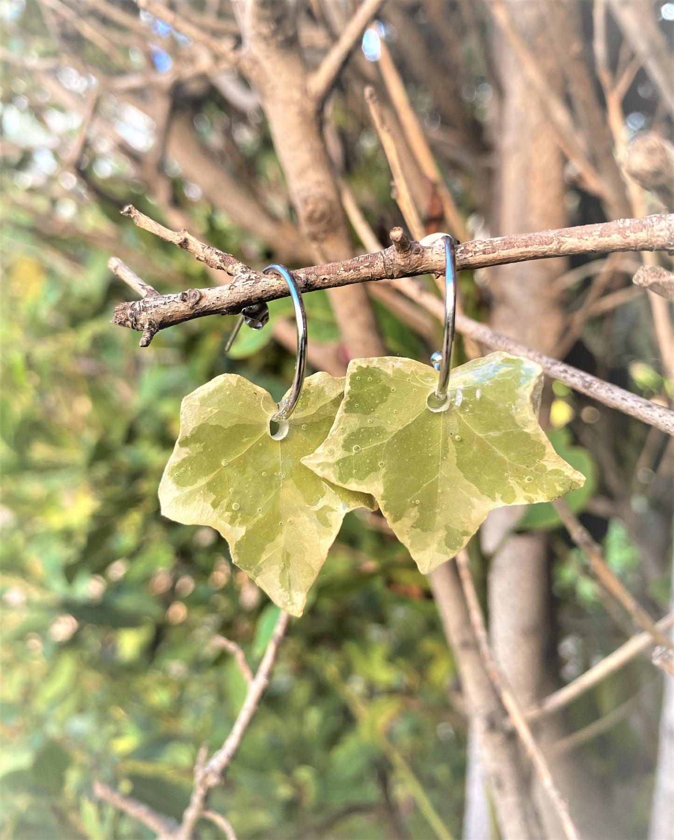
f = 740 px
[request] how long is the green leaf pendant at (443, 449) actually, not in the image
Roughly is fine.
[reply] 4 cm
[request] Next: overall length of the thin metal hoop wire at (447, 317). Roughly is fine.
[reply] 2 cm
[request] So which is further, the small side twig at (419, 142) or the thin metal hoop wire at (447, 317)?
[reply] the small side twig
